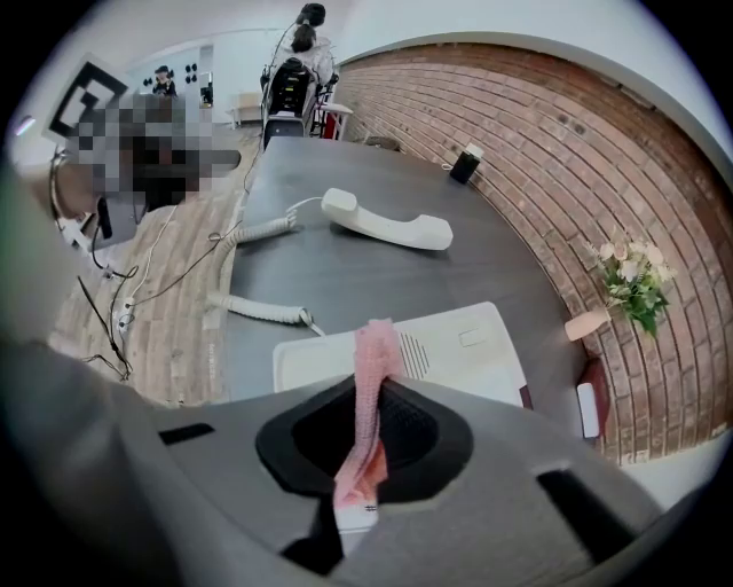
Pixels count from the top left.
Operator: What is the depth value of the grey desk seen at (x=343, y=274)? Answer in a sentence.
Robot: The range from the camera to the grey desk seen at (x=343, y=274) is 211 mm.
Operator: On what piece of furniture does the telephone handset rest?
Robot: The handset rests on the dark grey desk.
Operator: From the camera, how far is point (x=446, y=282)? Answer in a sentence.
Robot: Seen from the camera, point (x=446, y=282) lies at a depth of 256 mm.
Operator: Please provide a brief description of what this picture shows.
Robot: A wide-angle view from a gripper holding a pink cloth above a dark grey desk with a white corded telephone, beside a brick-patterned wall in a room with people in the background.
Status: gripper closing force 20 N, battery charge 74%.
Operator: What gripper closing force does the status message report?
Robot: 20 N
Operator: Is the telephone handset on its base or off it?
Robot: Off its base
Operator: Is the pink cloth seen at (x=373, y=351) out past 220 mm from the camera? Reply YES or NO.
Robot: NO
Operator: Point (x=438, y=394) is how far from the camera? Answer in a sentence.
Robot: Relative to the camera, point (x=438, y=394) sits at a depth of 72 mm.
